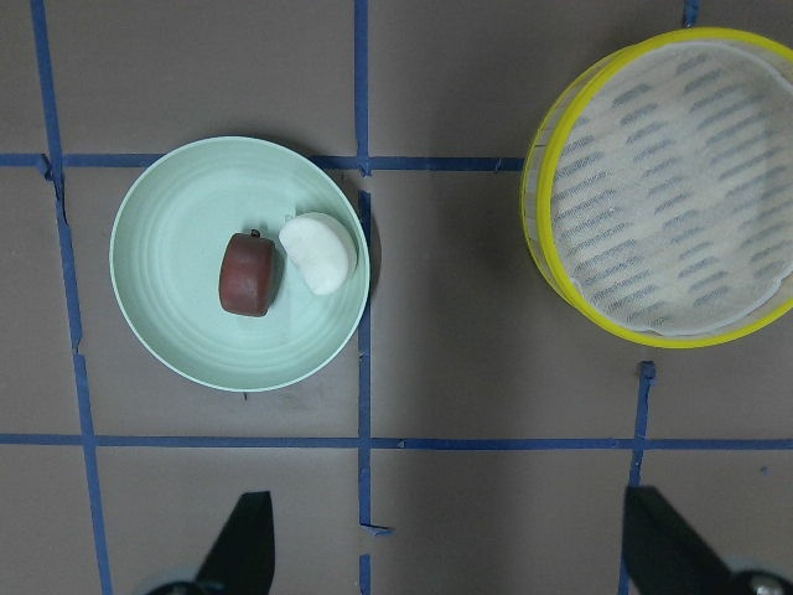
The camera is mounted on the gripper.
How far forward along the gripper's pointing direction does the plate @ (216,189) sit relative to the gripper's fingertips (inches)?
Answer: 11.8
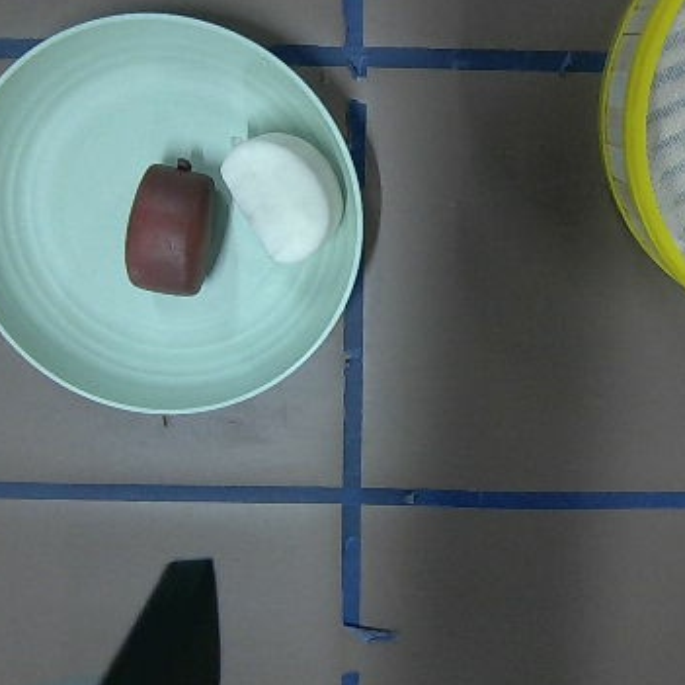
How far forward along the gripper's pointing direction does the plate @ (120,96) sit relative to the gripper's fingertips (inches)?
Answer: 11.9
